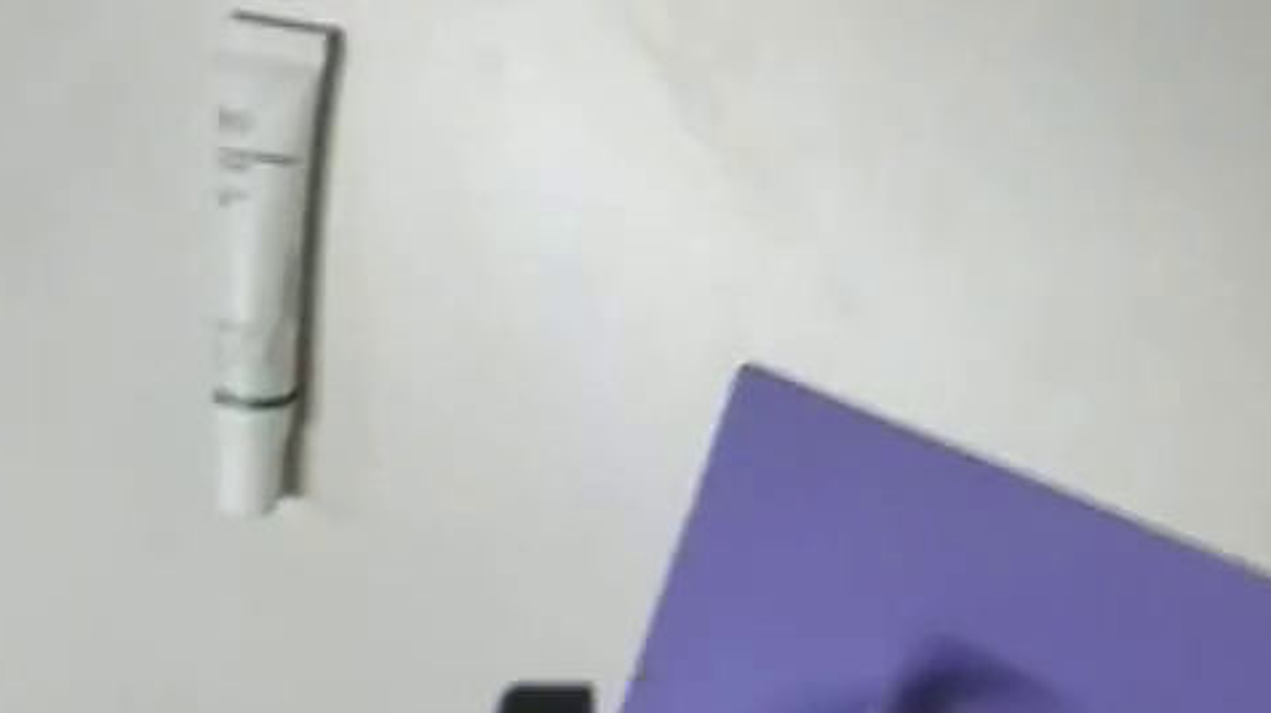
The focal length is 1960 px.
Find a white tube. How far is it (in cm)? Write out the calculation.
Position in the image: (273, 54)
Edge pixels: (229, 514), (278, 22)
Apparent size = √((278 − 229)² + (514 − 22)²) = 494 px
Real size ≈ 14.3 cm
Depth = focal length × real size ÷ apparent size = 1960 × 14.3 ÷ 494 = 56.7 cm
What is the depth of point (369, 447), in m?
0.584
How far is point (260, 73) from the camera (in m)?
0.545
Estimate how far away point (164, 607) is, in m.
0.622
